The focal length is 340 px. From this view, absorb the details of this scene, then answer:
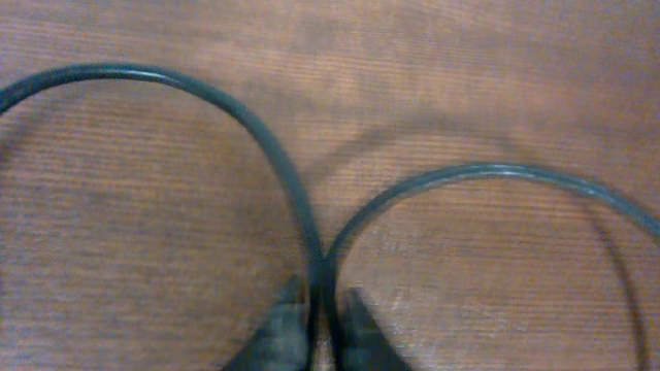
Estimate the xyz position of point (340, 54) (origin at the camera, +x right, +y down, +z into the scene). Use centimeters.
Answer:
(0.6, -5.9, 15.3)

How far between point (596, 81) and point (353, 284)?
172 mm

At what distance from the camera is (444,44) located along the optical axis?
0.166m

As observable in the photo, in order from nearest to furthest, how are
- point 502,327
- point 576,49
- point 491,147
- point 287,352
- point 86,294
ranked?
1. point 287,352
2. point 86,294
3. point 502,327
4. point 491,147
5. point 576,49

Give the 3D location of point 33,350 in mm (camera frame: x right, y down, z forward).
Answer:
(-91, 52, 103)

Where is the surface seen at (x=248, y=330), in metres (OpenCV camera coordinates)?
(-0.027, 0.051, 0.116)

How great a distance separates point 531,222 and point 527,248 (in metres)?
0.012

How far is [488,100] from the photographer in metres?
0.162

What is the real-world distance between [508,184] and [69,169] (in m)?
0.178

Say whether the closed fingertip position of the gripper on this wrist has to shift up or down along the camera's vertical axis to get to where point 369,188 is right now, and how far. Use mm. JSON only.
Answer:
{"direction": "up", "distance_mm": 33}

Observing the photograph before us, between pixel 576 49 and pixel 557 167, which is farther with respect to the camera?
pixel 576 49

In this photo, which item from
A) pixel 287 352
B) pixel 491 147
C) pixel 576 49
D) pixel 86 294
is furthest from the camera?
pixel 576 49

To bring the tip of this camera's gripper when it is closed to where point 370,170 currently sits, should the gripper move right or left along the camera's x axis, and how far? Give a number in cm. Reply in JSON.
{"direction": "right", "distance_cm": 1.8}

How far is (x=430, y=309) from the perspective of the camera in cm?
12.9

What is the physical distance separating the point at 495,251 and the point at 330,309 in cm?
7.5

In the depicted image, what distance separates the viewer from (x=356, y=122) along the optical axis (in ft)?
0.476

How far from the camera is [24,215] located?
0.369 ft

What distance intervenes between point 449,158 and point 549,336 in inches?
3.28

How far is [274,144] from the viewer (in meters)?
0.136

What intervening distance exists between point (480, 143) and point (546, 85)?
0.184 feet

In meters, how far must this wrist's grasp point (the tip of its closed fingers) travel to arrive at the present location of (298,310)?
0.019

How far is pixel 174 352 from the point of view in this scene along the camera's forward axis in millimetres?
110

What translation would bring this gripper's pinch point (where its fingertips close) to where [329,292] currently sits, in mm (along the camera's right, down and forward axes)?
(1, 5, 29)

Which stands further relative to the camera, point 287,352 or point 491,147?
point 491,147

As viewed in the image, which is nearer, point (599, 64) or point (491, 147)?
point (491, 147)

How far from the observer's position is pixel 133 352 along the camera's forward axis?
108 millimetres

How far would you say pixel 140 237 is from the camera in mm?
117
